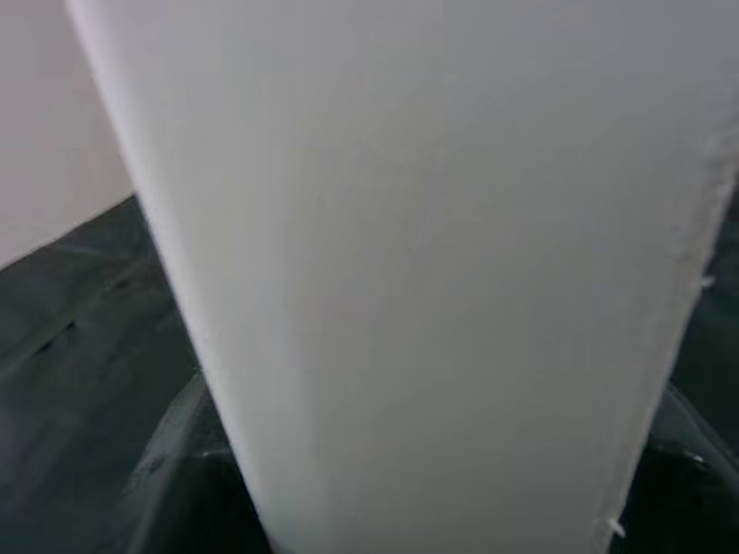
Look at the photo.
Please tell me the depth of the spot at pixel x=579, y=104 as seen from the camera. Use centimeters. About 4.5 cm.
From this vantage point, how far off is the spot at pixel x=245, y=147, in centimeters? Looks like 4.8 cm.
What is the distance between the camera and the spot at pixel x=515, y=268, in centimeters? 5.2 cm or so.
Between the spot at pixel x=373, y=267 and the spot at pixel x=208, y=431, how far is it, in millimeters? Close to 30 mm.
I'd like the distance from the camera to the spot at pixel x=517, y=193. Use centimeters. That's 4.8 cm.
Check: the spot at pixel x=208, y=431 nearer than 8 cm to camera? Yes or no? yes
